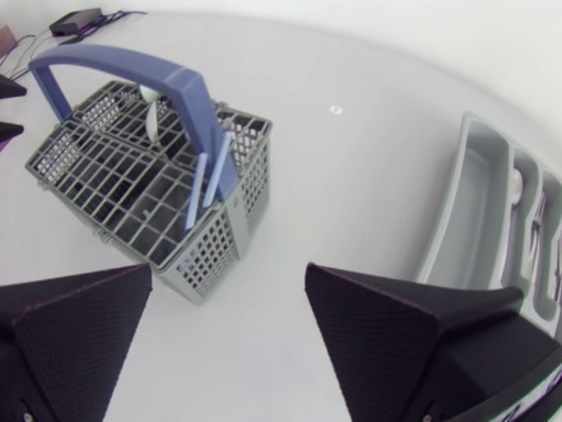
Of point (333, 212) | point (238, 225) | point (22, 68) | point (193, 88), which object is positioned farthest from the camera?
point (22, 68)

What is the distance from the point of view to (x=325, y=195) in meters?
0.34

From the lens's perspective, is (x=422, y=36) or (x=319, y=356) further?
(x=422, y=36)

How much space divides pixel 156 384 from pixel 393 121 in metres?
0.46

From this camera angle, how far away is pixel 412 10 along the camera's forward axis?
1.442ft

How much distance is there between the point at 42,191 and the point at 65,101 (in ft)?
0.67

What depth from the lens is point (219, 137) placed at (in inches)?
6.05

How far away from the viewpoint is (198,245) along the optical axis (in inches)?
7.47

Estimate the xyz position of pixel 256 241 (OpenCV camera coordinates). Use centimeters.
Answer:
(-2.5, 3.3, 30.7)

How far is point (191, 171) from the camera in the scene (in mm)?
202

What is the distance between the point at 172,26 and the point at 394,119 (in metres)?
0.60

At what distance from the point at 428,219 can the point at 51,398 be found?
36.6 cm

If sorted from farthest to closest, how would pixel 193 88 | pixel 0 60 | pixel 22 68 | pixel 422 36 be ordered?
pixel 0 60 → pixel 22 68 → pixel 422 36 → pixel 193 88

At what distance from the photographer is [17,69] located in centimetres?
60.8

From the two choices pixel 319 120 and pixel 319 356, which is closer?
pixel 319 356

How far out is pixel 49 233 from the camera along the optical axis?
30.0cm

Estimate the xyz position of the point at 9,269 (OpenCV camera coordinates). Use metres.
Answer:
(-0.373, 0.092, 0.267)

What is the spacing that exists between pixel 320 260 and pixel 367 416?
0.757 ft

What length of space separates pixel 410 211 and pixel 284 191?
0.514ft

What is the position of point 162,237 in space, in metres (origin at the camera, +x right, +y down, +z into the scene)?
(-0.076, 0.018, 0.176)

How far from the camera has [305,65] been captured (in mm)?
482

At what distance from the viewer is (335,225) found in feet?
1.05

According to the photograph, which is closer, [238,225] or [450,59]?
[238,225]
